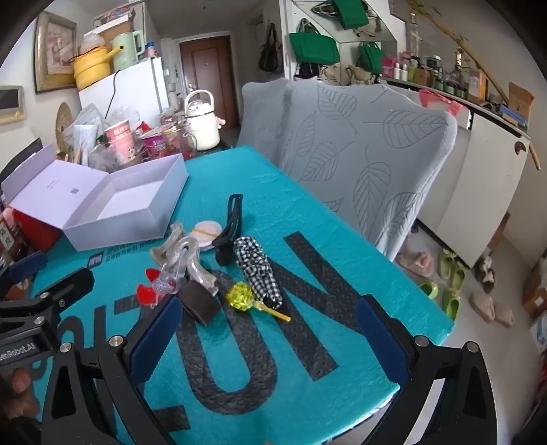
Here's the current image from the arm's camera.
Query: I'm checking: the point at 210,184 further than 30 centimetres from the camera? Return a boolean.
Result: True
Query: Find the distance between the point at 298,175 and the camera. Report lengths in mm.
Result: Somewhere near 541 millimetres.
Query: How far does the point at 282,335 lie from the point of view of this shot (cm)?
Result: 18.2 centimetres from the camera.
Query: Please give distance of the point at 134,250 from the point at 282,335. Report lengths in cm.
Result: approx 25.9 centimetres
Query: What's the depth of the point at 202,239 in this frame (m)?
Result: The point at 202,239 sits about 0.273 metres away.
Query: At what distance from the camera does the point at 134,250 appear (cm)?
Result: The depth is 28.6 centimetres.
